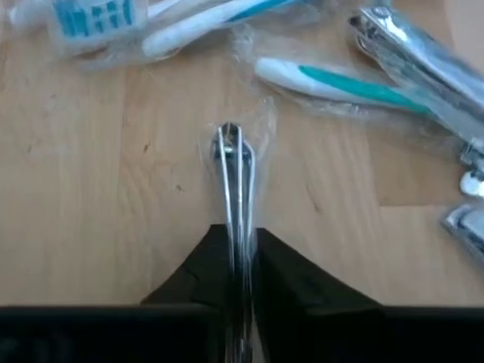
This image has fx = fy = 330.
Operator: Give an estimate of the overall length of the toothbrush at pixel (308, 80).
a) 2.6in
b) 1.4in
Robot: a) 2.6in
